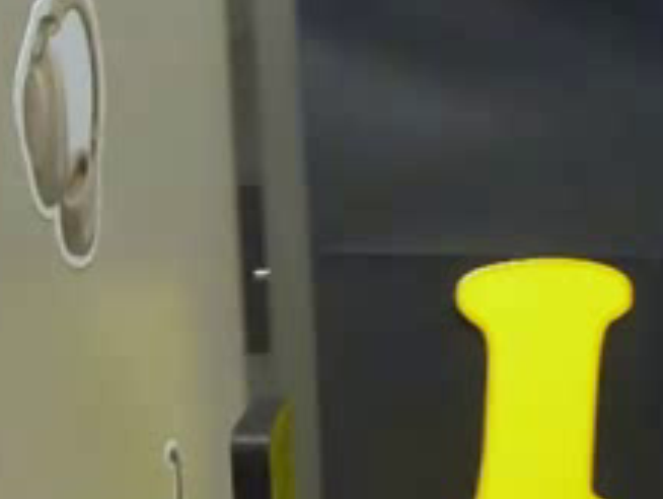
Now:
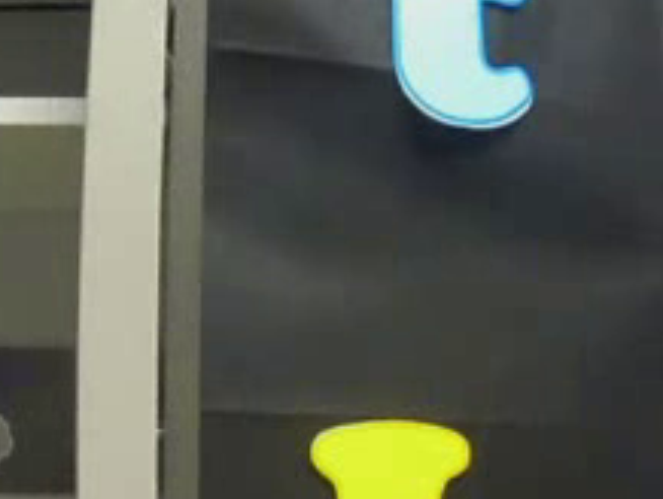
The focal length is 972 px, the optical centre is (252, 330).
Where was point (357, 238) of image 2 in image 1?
[498, 58]
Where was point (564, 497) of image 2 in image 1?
out of view
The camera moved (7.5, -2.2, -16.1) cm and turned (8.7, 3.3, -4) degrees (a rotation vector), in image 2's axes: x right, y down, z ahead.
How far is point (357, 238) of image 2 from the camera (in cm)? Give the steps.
In image 1: (498, 58)
Lens distortion: too large to triangulate
Depth by eye ~ 102.5 cm
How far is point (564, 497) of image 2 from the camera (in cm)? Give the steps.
In image 1: out of view, so can't triangulate
Depth by eye ~ 105.1 cm
